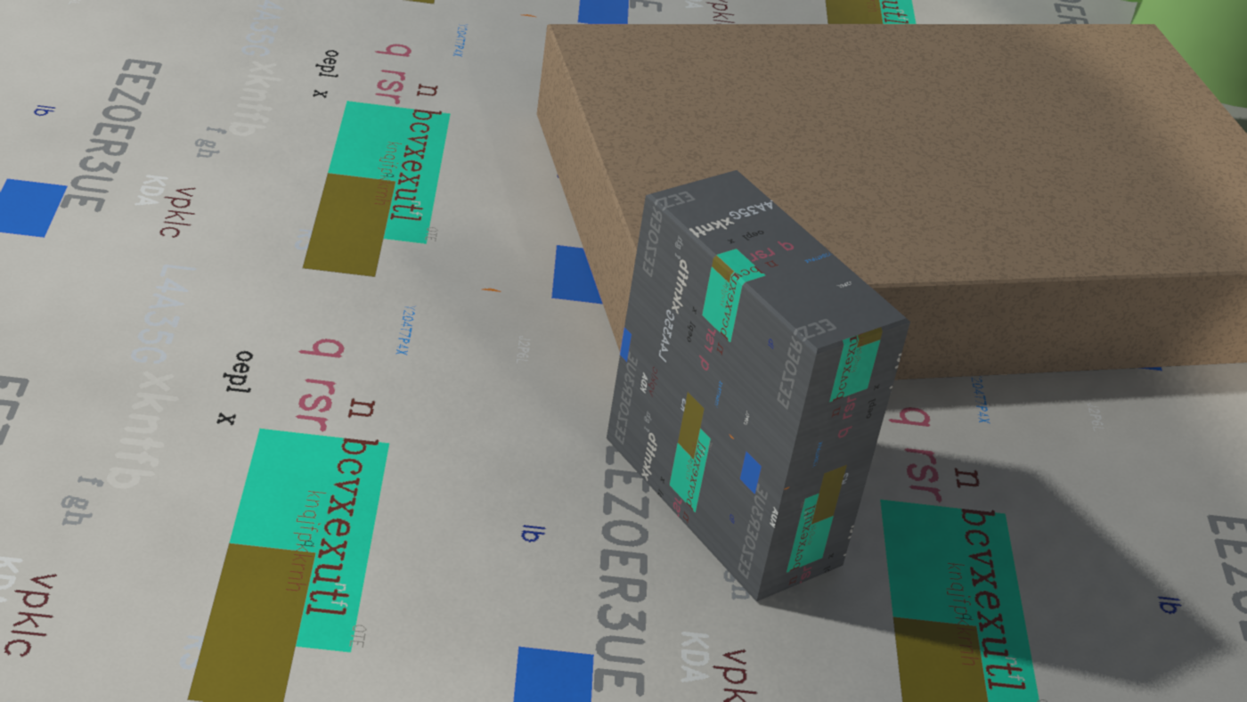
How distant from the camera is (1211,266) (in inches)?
22.73

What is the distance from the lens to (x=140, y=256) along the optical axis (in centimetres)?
57.4

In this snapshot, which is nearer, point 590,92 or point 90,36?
point 590,92

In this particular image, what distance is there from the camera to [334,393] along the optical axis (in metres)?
0.538

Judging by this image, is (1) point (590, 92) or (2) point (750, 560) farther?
(1) point (590, 92)

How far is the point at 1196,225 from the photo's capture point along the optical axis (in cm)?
59.4

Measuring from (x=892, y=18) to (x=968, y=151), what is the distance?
0.153 metres

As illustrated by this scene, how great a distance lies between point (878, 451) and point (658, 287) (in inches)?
3.70

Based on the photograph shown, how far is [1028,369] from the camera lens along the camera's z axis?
22.94 inches

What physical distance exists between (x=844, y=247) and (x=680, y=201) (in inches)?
3.57

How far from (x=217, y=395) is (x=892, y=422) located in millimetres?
189

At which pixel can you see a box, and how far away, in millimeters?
(934, 175), 597 millimeters

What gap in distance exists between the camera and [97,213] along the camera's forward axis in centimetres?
58.8

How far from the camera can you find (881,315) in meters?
0.458

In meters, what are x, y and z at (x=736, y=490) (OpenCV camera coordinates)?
(0.028, 0.035, 0.489)

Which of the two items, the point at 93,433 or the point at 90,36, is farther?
the point at 90,36

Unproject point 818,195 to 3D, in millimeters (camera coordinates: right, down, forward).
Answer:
(58, -46, 580)

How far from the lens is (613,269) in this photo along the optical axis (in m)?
0.570
